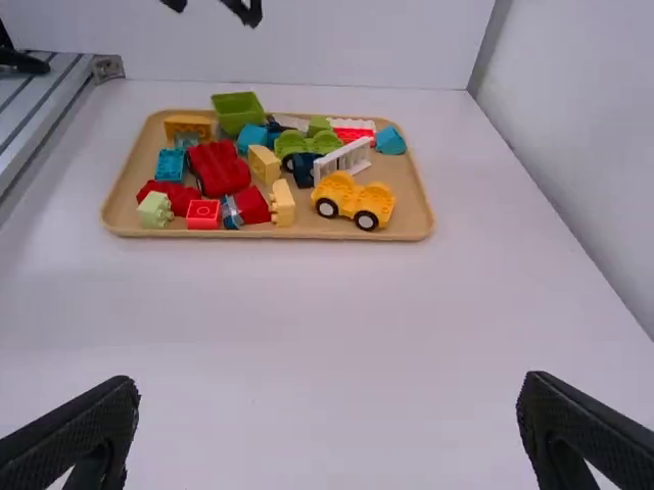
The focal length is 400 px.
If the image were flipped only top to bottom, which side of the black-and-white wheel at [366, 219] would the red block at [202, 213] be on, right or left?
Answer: Left.
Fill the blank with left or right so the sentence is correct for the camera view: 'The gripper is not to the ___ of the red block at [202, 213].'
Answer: Left.
